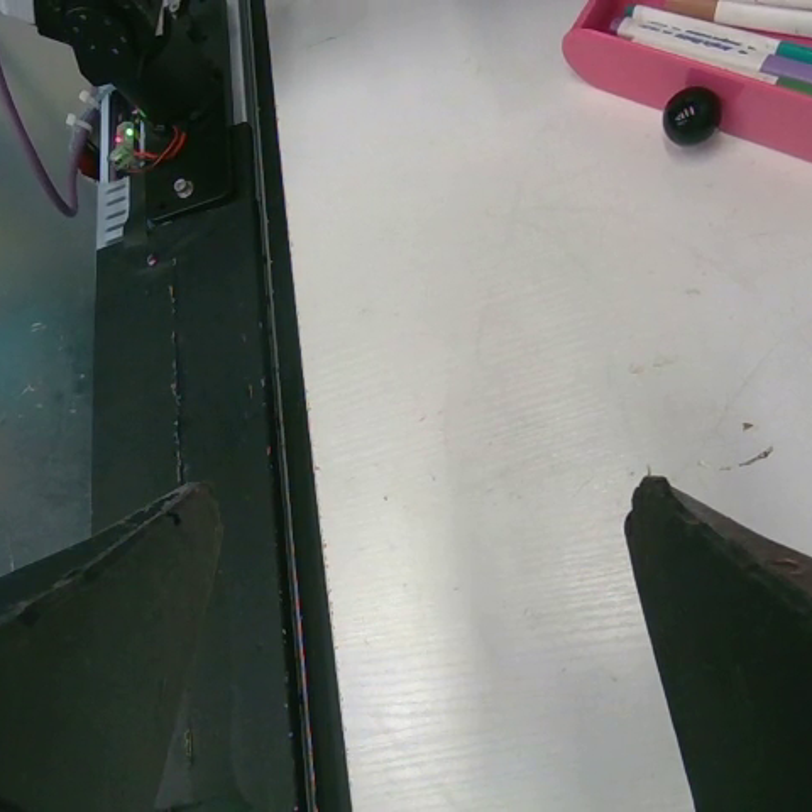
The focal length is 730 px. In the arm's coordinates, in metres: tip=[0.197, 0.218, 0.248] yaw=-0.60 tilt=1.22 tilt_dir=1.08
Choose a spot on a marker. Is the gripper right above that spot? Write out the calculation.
Marker: at (768, 43)
Where the gripper would land: (567, 591)
Offset right in the image: about 0.131 m
Offset up in the image: about 0.285 m
Image right, in the arm's axes = (cos(yaw), sin(yaw)) = (cos(-0.60), sin(-0.60)) = (0.825, -0.565)
Image up, in the arm's axes = (-sin(yaw), cos(yaw)) = (0.565, 0.825)
Move = offset right * image right + offset up * image up = 0.131 * (0.825, -0.565) + 0.285 * (0.565, 0.825) = (0.269, 0.161) m
New position = tip + move = (0.197, 0.218) + (0.269, 0.161) = (0.466, 0.379) m
Distance to move = sqrt(0.269^2 + 0.161^2) = 0.313 m
Lined up (within 0.02 m)? 0.313 >= 0.02, so no
